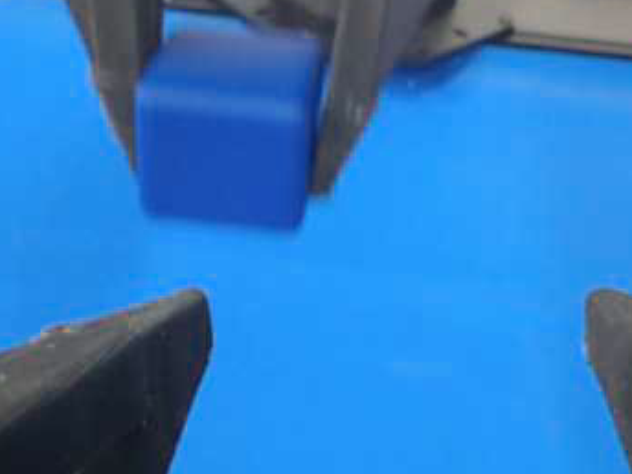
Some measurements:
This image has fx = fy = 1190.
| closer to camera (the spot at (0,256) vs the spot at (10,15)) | The spot at (0,256) |
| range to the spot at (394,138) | 693 millimetres |
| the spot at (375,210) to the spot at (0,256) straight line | 192 millimetres |
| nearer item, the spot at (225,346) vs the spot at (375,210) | The spot at (225,346) |
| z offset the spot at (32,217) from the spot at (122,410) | 478 millimetres |
